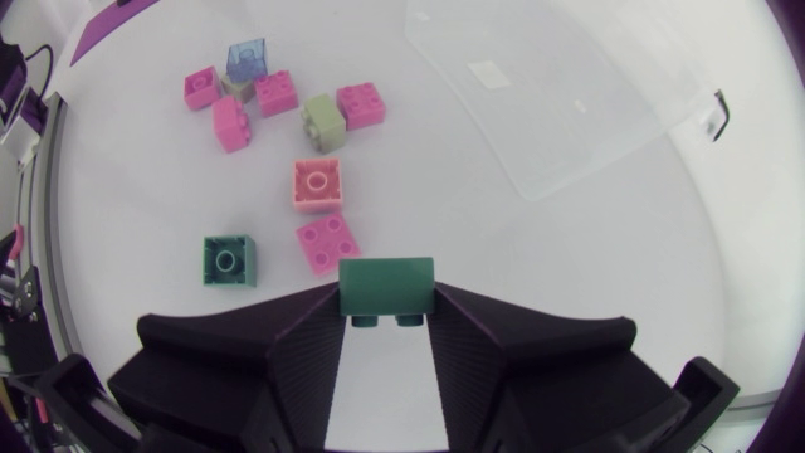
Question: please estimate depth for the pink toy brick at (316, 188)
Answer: Around 186 mm.

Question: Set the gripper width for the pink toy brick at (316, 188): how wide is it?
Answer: I'd put it at 31 mm.

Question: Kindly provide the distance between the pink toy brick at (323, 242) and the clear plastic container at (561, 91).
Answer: About 336 mm.

